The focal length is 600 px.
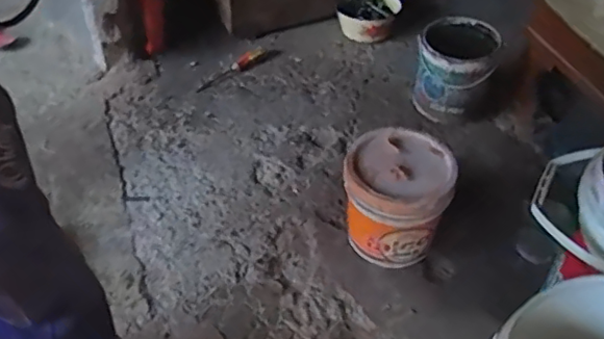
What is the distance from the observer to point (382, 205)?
3.336ft

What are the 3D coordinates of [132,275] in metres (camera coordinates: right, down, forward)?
(-0.318, 0.198, 1.120)

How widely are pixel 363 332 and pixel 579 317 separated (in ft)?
1.33

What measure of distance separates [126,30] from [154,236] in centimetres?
65.0

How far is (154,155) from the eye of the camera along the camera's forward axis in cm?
135.3

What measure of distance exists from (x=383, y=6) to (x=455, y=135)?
469 mm

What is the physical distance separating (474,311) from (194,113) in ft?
2.58

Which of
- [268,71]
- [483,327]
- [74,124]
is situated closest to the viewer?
[483,327]

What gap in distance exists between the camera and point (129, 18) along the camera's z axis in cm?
156.3

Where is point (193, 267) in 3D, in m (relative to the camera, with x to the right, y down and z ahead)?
(-0.207, 0.187, 1.137)

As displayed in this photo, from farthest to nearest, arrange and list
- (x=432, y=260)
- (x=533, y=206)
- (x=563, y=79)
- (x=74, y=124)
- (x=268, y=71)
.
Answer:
(x=268, y=71)
(x=74, y=124)
(x=563, y=79)
(x=432, y=260)
(x=533, y=206)

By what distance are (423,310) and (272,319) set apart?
27.2 cm

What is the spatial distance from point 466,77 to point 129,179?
76.6 centimetres

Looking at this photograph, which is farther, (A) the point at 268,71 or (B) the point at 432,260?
(A) the point at 268,71

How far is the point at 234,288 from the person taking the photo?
110.9cm

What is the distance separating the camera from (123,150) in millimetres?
1366

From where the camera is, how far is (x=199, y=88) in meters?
1.52

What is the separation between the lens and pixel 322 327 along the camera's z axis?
105.8 cm

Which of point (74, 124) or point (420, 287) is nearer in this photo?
point (420, 287)

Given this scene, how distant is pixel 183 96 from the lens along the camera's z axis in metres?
1.51

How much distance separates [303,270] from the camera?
114.5 cm

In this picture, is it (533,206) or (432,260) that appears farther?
(432,260)

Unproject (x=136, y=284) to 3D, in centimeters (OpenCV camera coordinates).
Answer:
(-30.6, 21.3, 110.6)
